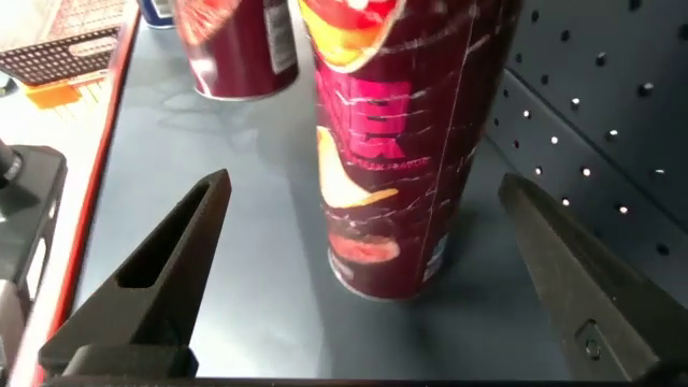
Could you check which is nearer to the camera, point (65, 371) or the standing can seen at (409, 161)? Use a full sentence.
Looking at point (65, 371) and the standing can seen at (409, 161), what sits nearer the lens is point (65, 371).
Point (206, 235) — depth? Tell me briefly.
Point (206, 235) sits 3.9 inches from the camera.
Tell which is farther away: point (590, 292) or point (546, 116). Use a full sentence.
Checking point (590, 292) against point (546, 116), the farther from the camera turns out to be point (546, 116).
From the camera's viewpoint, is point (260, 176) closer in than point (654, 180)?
nope
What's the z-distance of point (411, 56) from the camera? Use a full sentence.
From the look of it, point (411, 56) is 3.3 inches from the camera.
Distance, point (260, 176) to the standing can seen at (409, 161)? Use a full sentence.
The Euclidean distance from point (260, 176) to the standing can seen at (409, 161) measures 7.4 inches.
